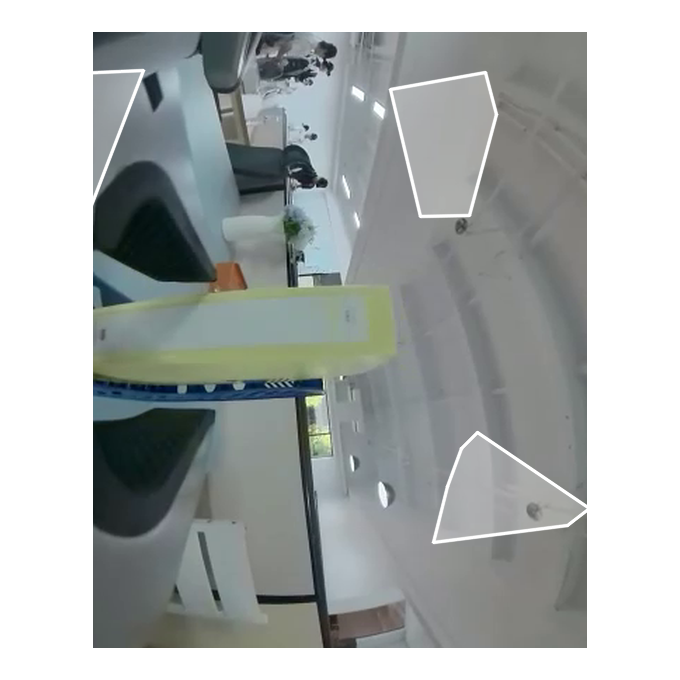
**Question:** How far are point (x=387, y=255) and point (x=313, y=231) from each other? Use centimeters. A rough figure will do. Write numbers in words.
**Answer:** three hundred seventy-nine centimetres

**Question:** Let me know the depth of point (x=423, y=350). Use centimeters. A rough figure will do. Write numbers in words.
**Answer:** four hundred thirty-nine centimetres

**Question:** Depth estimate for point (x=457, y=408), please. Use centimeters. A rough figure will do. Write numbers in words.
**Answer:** three hundred forty-three centimetres

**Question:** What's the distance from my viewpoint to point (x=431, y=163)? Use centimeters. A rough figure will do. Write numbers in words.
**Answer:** two hundred forty-one centimetres

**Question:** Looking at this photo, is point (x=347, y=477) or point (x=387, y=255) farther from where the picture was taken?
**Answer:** point (x=347, y=477)

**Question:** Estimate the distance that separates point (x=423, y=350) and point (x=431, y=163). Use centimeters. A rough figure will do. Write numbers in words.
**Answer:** three hundred thirty-eight centimetres

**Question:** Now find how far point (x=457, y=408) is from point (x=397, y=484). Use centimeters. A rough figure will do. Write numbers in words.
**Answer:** two hundred sixty-seven centimetres

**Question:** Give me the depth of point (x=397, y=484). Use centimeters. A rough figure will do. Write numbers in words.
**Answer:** four hundred fifty-eight centimetres

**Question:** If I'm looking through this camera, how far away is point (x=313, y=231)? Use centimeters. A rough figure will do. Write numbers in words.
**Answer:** seventy-five centimetres

